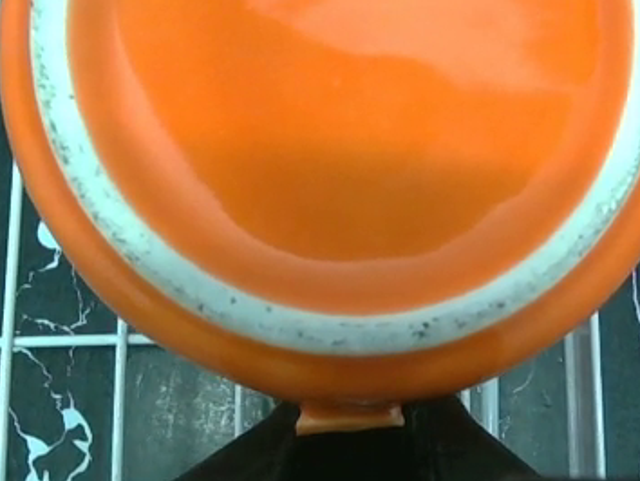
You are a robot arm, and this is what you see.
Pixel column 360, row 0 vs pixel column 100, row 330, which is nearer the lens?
Pixel column 360, row 0.
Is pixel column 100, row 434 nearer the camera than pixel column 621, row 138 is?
Nope.
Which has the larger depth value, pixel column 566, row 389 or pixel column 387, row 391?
Pixel column 566, row 389.
